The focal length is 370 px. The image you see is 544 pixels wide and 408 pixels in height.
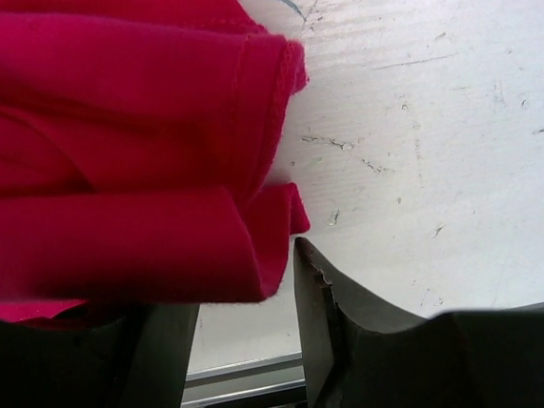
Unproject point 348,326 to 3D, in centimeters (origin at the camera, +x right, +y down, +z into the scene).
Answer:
(1.3, 2.1, 6.5)

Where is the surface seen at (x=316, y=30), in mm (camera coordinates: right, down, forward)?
(12, -48, 103)

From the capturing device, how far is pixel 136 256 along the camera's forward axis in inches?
3.04

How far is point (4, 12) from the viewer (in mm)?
77

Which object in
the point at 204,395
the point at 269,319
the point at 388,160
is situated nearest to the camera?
the point at 388,160

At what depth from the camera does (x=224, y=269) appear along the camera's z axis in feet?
0.257

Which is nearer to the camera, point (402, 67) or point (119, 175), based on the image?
point (119, 175)

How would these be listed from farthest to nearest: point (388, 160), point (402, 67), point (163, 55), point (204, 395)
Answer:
point (204, 395)
point (388, 160)
point (402, 67)
point (163, 55)

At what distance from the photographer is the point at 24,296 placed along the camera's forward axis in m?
0.081

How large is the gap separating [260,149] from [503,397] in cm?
6.7

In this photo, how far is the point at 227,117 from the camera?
0.083 m

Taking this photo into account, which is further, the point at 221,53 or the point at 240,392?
the point at 240,392

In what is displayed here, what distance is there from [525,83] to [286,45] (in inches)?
3.70

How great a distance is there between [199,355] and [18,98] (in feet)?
0.540

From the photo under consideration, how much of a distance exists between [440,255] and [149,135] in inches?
5.88

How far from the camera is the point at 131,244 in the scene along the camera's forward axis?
0.077 metres

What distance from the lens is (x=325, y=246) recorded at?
16.2 centimetres

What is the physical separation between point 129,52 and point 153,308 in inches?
2.18

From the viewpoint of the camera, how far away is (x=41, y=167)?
0.288 feet

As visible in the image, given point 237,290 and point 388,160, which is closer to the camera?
point 237,290

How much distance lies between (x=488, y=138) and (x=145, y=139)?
121 millimetres

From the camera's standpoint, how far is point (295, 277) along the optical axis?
150 millimetres

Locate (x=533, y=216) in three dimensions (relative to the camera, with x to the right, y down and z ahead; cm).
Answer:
(11.9, 0.6, 17.1)
